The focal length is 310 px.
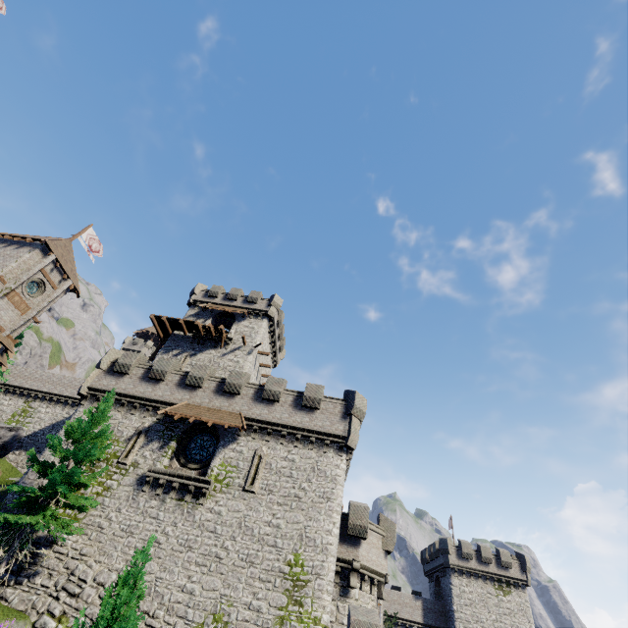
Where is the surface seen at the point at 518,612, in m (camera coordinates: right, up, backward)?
(25.57, -37.35, -39.25)

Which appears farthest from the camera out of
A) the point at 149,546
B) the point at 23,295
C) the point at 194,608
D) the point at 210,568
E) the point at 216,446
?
the point at 23,295

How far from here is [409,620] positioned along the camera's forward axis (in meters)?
40.3

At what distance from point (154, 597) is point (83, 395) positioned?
14530 millimetres

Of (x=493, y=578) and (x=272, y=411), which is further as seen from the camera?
(x=493, y=578)

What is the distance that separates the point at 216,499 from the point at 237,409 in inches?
225

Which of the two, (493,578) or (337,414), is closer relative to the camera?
(337,414)

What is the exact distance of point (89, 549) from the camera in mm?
16766

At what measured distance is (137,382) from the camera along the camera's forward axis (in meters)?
24.0

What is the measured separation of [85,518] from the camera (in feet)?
58.9

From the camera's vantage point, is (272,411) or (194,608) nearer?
(194,608)

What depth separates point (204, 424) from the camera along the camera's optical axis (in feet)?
73.8

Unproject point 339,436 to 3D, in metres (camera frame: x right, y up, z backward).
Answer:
(1.70, -8.32, -21.38)

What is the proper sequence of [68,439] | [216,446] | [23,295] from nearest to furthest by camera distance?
[68,439] → [216,446] → [23,295]

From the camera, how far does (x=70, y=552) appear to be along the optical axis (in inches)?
649

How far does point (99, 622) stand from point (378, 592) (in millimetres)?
18529

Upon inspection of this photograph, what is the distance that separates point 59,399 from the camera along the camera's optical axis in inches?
1479

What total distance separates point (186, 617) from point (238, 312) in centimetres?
2614

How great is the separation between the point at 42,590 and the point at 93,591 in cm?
243

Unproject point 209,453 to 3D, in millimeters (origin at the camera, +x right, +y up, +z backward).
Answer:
(-7161, -9581, -21516)

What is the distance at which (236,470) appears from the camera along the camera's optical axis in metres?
20.0

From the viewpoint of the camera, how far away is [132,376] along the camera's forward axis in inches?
958

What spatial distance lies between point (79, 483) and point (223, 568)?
8.97 metres
